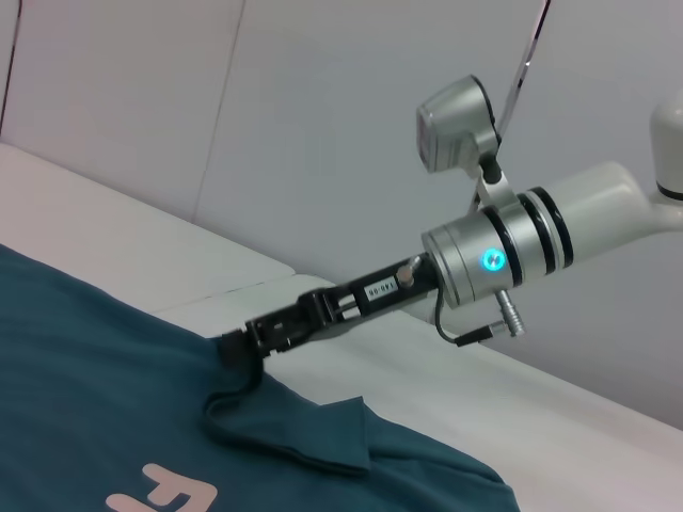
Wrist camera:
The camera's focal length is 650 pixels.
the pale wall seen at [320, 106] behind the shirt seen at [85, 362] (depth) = 0.376 m.
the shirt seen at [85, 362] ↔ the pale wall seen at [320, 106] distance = 0.490 m.
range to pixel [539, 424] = 0.605 m.
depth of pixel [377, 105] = 0.810 m.
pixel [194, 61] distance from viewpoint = 0.901 m.
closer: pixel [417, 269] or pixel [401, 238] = Pixel [417, 269].
